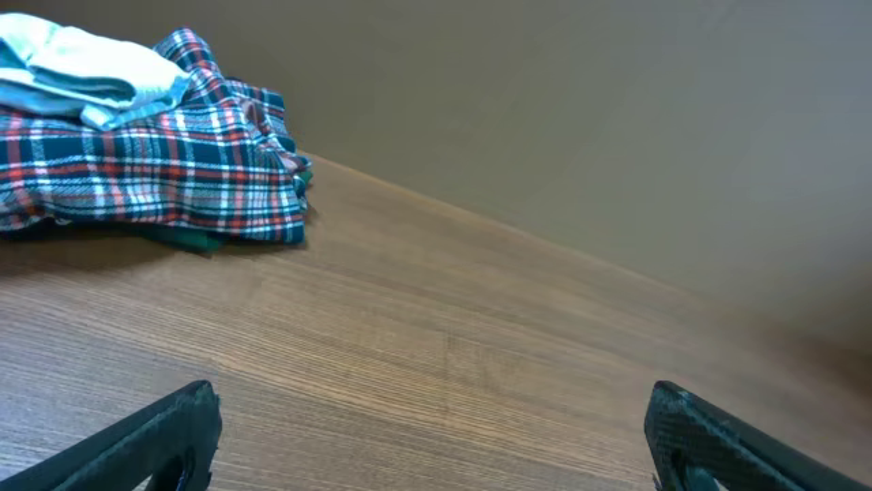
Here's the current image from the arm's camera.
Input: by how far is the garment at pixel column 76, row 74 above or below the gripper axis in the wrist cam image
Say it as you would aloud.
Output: five centimetres up
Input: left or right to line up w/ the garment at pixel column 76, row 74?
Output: left
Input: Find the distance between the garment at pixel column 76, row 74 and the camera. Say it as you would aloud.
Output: thirty-one centimetres
